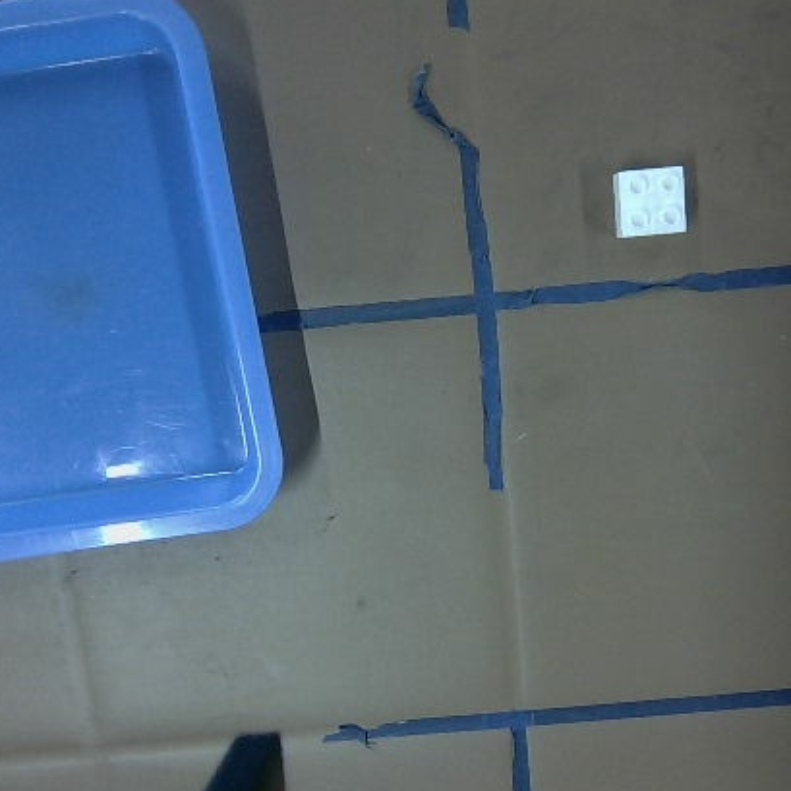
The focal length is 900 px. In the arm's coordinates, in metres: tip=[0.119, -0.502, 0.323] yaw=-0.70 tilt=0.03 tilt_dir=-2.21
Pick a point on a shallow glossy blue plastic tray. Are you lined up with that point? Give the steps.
Shallow glossy blue plastic tray: pixel (66, 391)
Going straight down, the gripper lands at: (508, 446)
Offset right in the image ≈ -0.235 m
Offset up in the image ≈ 0.036 m
Image right, in the arm's axes = (cos(yaw), sin(yaw)) = (cos(-0.70), sin(-0.70)) = (0.765, -0.644)
Image up, in the arm's axes = (-sin(yaw), cos(yaw)) = (0.644, 0.765)
Move = offset right × image right + offset up × image up = -0.235 × (0.765, -0.644) + 0.036 × (0.644, 0.765) = (-0.157, 0.179) m
Target = tip + move = (0.119, -0.502) + (-0.157, 0.179) = (-0.038, -0.323) m
Length of the move = √((-0.157)² + 0.179²) = 0.238 m
Lined up (within 0.02 m)? 0.238 ≥ 0.02, so no
